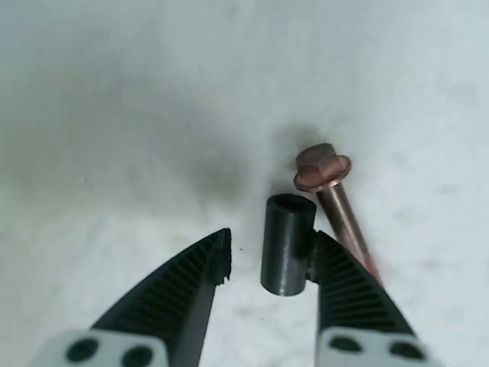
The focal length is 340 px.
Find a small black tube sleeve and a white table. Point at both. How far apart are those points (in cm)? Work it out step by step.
Small black tube sleeve: at (288, 244), depth ≈ 11.7 cm
White table: at (114, 91), depth ≈ 11.7 cm
Gap across the image ≈ 7.8 cm
Depth gap = 11.7 - 11.7 = 0.0 cm
Total distance = sqrt(gap across the image^2 + depth gap^2) = sqrt(7.8^2 + 0.0^2) = 7.8 cm
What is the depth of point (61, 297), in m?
0.139
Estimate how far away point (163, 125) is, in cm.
12.1
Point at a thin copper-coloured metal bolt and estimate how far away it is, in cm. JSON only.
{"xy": [338, 200], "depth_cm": 12.4}
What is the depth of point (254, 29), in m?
0.115
